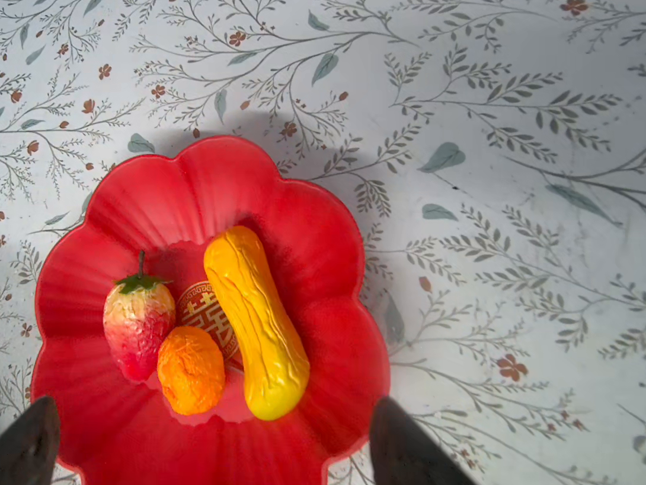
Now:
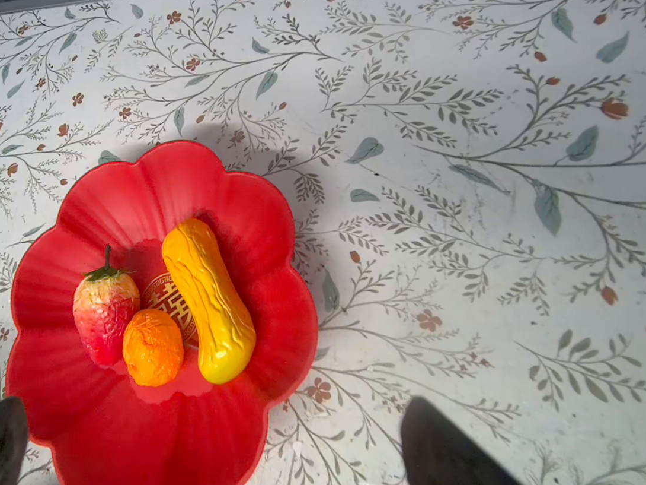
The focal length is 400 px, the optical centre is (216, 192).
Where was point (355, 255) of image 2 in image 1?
[425, 282]
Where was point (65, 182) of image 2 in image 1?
[91, 167]
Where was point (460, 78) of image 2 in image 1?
[567, 77]
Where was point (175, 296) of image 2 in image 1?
[214, 309]
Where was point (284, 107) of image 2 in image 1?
[345, 98]
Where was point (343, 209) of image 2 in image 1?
[412, 226]
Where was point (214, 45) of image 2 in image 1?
[262, 17]
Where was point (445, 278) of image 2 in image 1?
[534, 320]
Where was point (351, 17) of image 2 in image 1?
out of view
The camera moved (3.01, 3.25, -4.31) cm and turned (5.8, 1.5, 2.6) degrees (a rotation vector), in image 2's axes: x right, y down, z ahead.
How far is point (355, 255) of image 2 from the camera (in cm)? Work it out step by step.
Same point in image 1: (425, 282)
Lens distortion: small
With the camera's turn undone = (425, 282) rotated by (-5.8, -1.5, -2.6) degrees = (422, 315)
Parallax in x = 422 − 355 = 67 px
Pixels from centre = 422 − 216 = 206 px
Depth = (focal length × move right − pixels from centre × move ahead) / parallax = (400 × 3.01 − 206 × (-4.31)) / 67 = (1204 − (-887.86)) / 67 = 2091.86 / 67 = 31.2 cm
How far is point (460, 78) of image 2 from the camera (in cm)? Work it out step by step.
Same point in image 1: (567, 77)
Lens distortion: small, but non-square pixels can throw off triangulation
Depth by eye ≈ 33.7 cm
